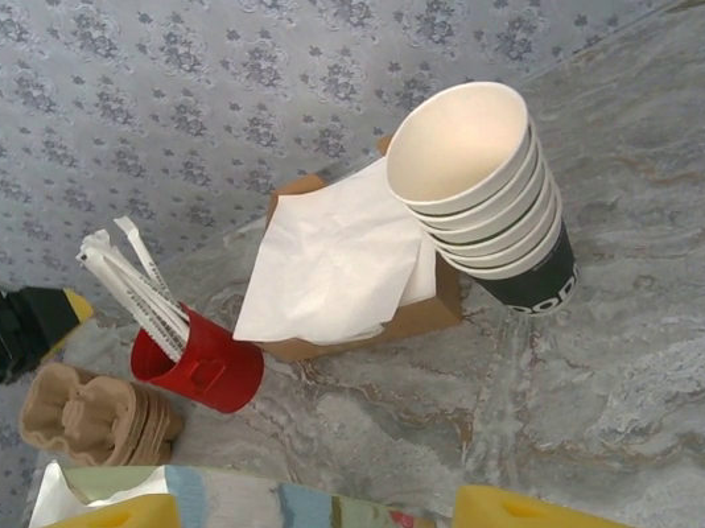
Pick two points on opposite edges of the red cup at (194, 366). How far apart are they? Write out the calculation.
Actual span ≈ 8.2 cm
Edge pixels: (184, 394), (213, 322)
Span in pixels = sqrt((213 - 184)^2 + (394 - 322)^2) = 78 px
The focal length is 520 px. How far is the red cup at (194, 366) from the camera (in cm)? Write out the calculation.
Distance from the camera = focal length * actual span / span in pixels = 520 * 8.2 / 78 = 54.7 cm
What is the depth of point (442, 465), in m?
0.43
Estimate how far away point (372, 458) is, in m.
0.47
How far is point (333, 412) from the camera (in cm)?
51.7
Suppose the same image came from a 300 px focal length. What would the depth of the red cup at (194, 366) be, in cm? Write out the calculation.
Distance from the camera = focal length * actual span / span in pixels = 300 * 8.2 / 78 = 31.5 cm
